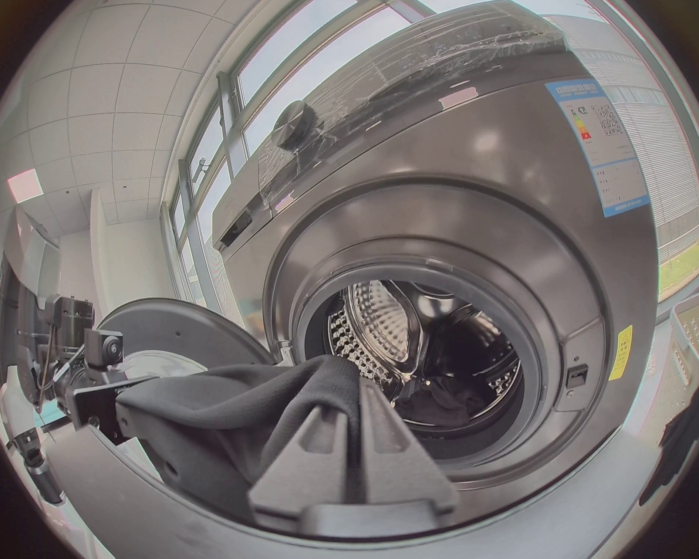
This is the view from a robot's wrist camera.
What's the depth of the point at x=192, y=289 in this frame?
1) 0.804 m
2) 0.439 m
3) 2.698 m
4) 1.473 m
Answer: 3)
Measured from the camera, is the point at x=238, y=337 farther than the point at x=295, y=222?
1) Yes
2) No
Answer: 1)
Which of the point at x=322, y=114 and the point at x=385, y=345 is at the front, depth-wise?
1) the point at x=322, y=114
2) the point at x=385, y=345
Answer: 1)
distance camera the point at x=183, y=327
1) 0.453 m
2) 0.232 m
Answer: 2)
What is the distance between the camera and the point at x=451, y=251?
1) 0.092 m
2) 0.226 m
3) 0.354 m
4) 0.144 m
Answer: 4)
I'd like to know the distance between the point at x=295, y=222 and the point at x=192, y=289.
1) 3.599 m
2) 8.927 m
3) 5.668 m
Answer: 1)
